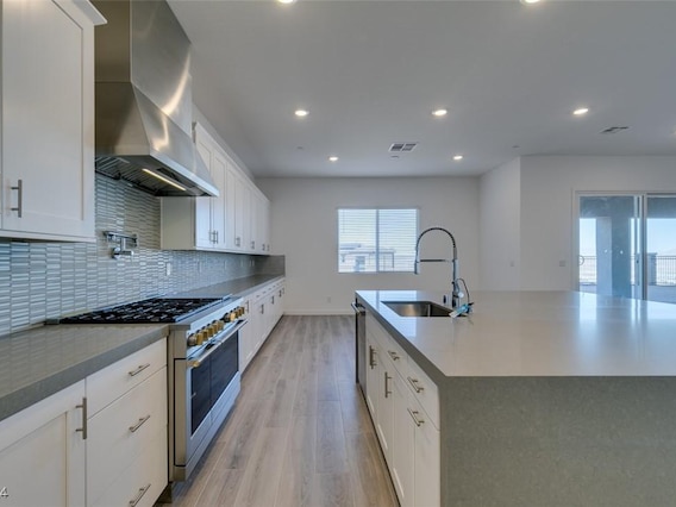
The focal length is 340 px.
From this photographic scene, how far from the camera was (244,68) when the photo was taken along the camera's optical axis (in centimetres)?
281

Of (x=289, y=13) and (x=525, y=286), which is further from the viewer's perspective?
(x=525, y=286)

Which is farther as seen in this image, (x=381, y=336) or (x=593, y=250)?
(x=593, y=250)

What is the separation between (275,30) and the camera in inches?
92.5

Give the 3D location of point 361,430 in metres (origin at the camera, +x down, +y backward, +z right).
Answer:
(1.26, -2.42, 0.16)

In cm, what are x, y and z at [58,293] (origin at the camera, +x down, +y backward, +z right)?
(21, -166, -144)

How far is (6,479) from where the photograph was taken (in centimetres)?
82

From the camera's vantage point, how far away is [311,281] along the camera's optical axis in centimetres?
707

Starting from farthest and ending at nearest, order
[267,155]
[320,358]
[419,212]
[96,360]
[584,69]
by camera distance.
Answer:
[419,212] → [267,155] → [320,358] → [584,69] → [96,360]

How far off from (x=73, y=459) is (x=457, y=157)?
5.95 metres

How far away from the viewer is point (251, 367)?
367cm

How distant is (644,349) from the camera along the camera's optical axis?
1.25 m

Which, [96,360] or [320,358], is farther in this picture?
[320,358]

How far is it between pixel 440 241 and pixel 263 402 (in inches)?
216

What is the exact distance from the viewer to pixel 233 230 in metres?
3.84

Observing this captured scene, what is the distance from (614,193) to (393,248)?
3.79m

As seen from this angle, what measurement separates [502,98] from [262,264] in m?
4.99

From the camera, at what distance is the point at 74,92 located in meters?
1.35

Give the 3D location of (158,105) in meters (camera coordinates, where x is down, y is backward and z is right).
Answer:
(-0.93, -2.07, -1.13)

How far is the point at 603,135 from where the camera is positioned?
478 cm

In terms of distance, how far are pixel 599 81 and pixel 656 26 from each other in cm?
77

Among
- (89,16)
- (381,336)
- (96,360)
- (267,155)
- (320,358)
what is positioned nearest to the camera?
(96,360)

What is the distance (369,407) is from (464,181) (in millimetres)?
5926
